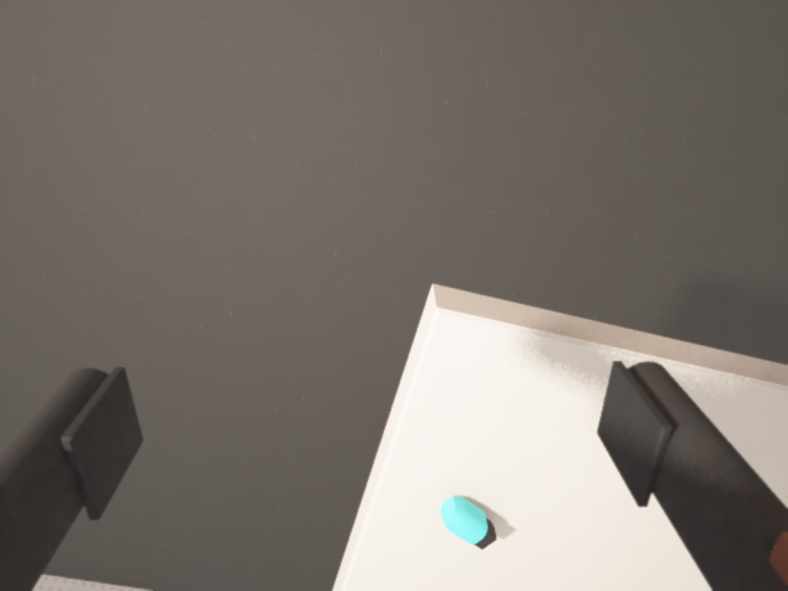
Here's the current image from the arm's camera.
lateral delta fingertips to the plug at <468, 522>
=> right: 52 millimeters
Tell me whether the jaws would still fall short of the plug at <468, 522> once pushed 300 millimeters along their axis.
=> nope
What's the straight-line gap from fingertip to the point at <656, 568>?
=> 335 millimeters
What is the fingertip distance to the point at <462, 304>?
=> 160 millimeters
Is the gripper currently to the right of the point at <746, 388>, so that it must move left?
=> nope
